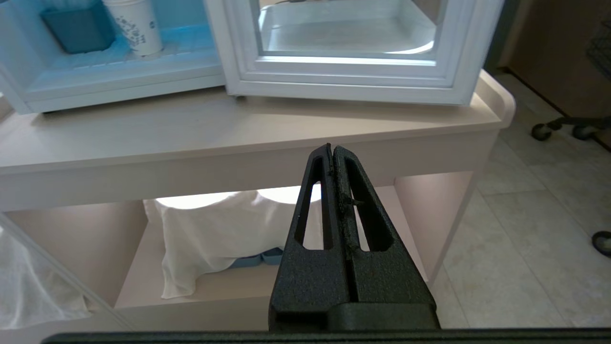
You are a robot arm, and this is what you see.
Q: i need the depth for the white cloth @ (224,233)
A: ~74.0 cm
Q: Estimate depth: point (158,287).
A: ~81.6 cm
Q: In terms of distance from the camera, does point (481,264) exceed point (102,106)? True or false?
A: True
